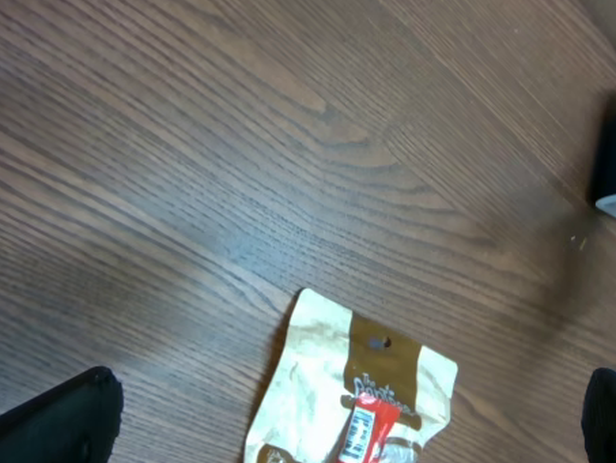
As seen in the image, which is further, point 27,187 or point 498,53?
point 498,53

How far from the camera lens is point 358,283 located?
30.7cm

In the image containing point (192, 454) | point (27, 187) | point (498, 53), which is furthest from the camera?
point (498, 53)

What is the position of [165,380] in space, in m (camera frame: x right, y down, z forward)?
(-0.081, 0.085, 0.258)

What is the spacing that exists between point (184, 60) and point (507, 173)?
0.876 feet

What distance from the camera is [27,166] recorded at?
0.233m

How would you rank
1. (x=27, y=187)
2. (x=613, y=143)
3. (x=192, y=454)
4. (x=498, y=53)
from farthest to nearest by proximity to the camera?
1. (x=613, y=143)
2. (x=498, y=53)
3. (x=192, y=454)
4. (x=27, y=187)

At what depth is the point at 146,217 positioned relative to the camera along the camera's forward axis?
9.98 inches

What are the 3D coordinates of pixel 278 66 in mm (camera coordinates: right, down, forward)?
(-18, -105, 283)

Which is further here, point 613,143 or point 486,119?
point 613,143

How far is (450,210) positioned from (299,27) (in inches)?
6.79

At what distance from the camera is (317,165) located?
11.58 inches

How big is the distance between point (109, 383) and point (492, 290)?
33.4 cm

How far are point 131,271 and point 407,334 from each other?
0.193 m

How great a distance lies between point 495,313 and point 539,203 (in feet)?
0.357

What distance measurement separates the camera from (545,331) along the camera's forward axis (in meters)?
0.386

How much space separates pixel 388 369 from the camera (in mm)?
306

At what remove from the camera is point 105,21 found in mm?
246

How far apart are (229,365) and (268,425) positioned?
0.045m

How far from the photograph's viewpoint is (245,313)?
0.276 m

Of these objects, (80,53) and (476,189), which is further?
(476,189)

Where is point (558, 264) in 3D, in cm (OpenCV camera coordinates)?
(23.4, 3.1, 39.2)

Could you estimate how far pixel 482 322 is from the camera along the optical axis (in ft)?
1.161
